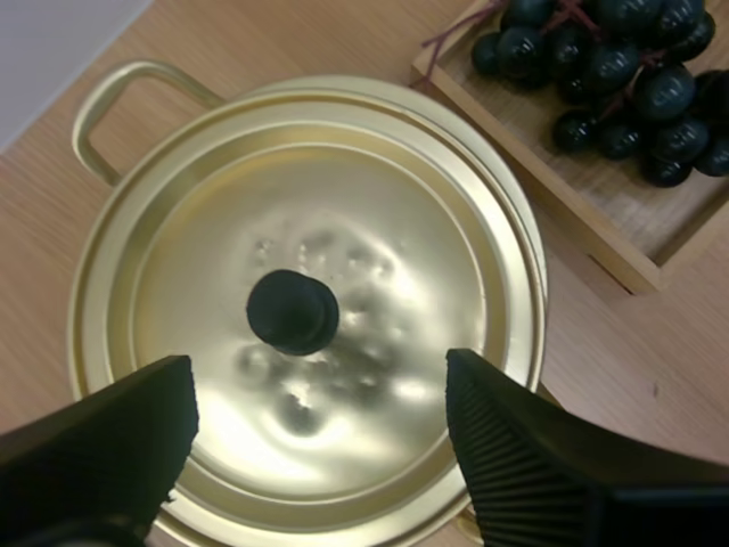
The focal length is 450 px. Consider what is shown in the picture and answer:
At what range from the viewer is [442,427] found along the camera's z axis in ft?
0.517

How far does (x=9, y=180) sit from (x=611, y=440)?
1.050 ft

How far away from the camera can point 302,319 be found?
5.27 inches

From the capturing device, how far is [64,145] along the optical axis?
25.4 cm

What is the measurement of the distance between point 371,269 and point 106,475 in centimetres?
10.3

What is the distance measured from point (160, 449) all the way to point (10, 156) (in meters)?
0.250

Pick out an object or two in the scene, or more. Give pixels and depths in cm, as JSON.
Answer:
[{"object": "black knob", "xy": [294, 311], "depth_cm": 13.4}, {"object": "lid", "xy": [376, 227], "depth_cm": 16.6}]

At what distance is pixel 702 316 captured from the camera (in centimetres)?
22.3

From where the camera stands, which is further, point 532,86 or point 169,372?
point 532,86

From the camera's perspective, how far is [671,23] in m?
0.174

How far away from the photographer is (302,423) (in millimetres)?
156

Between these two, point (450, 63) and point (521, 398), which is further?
point (450, 63)

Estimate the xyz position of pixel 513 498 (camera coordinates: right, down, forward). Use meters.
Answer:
(0.024, 0.039, 0.076)

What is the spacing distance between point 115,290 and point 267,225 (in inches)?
2.44

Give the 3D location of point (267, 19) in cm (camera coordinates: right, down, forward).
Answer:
(-6.0, -14.4, 25.1)

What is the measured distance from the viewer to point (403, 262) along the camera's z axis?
16.4 centimetres

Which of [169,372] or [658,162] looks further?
[658,162]

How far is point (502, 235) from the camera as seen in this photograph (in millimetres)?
163
